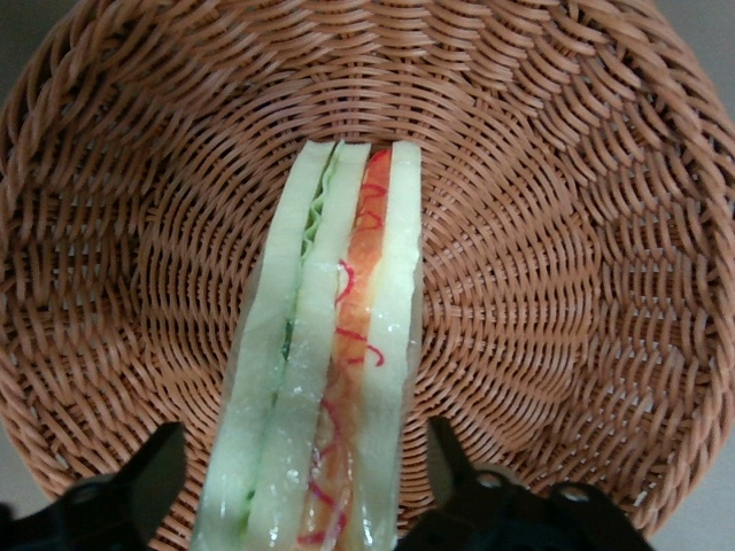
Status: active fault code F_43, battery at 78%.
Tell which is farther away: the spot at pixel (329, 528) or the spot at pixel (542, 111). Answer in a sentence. Of the two, the spot at pixel (329, 528) and the spot at pixel (542, 111), the farther is the spot at pixel (542, 111).
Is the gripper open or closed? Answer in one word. Open
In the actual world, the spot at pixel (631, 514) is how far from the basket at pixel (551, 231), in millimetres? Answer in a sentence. The estimated distance from the basket at pixel (551, 231) to the spot at pixel (631, 514) is 123mm.
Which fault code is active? The active fault code is F_43.
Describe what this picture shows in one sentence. A wrapped sandwich with white bread and green and orange fillings lies in a round brown woven basket, with the black jaws of a gripper at the bottom edge.
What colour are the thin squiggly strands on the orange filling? Pinkish red
